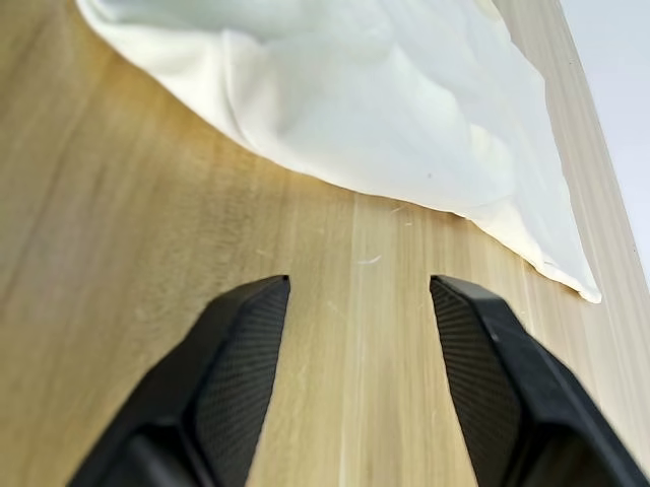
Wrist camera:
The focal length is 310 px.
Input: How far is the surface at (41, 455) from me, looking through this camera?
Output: About 83 mm
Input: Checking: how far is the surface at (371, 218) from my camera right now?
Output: About 167 mm
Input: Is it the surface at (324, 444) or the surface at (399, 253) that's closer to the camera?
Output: The surface at (324, 444)
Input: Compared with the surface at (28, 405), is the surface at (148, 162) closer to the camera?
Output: No
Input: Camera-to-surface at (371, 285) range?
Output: About 157 mm
